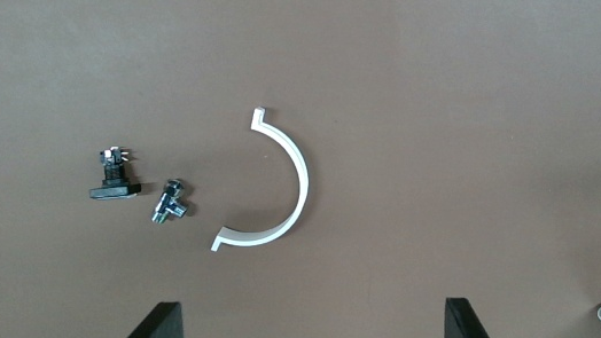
Estimate the camera's range to the white curved strip. (in m) No need to be exact. Number only.
Answer:
0.57
In this wrist-cam shot, is the white curved strip on the left or the right side of the fingers?
Answer:
left
